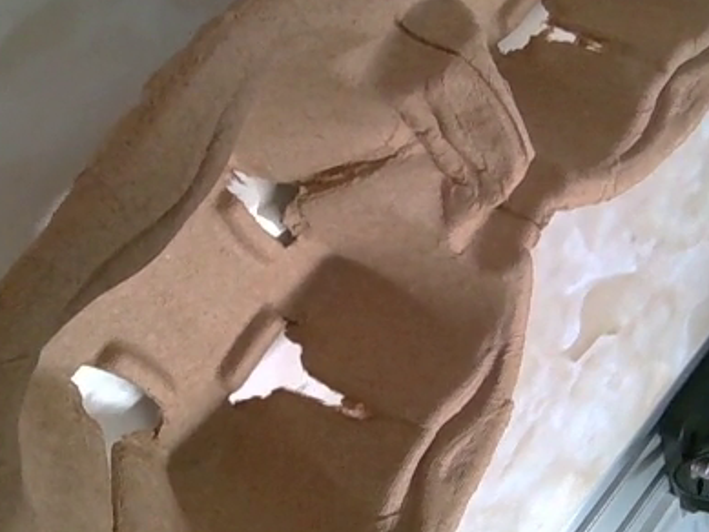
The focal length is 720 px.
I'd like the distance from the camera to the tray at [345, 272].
Its depth is about 15.8cm.
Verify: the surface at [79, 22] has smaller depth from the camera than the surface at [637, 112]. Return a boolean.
true
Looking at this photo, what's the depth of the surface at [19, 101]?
Around 12.1cm.
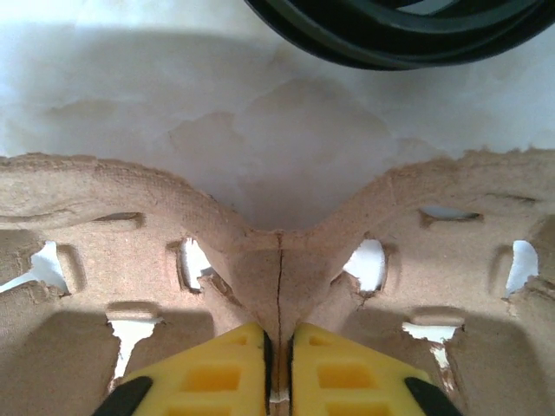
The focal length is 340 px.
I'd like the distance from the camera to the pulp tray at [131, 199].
Its depth is about 7.6cm.
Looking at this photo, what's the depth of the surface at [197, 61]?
Around 9.9cm.
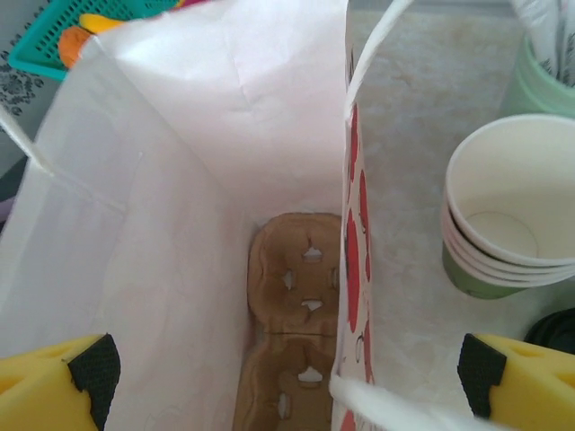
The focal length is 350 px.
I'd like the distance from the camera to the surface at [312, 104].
Its depth is about 19.1cm.
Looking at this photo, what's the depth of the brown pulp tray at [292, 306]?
Around 31.5cm.
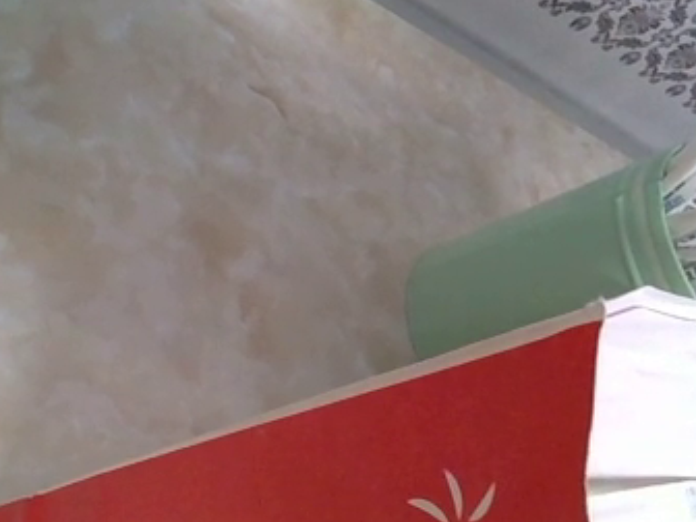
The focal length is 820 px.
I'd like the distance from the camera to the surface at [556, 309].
Its depth is about 41.0cm.
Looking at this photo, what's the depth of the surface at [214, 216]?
Around 41.1cm.
